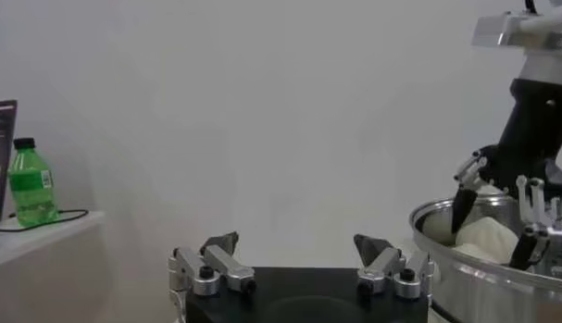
| estimated depth of the point at column 393, row 58 | 0.597 m |
| depth of the green bottle | 0.580 m |
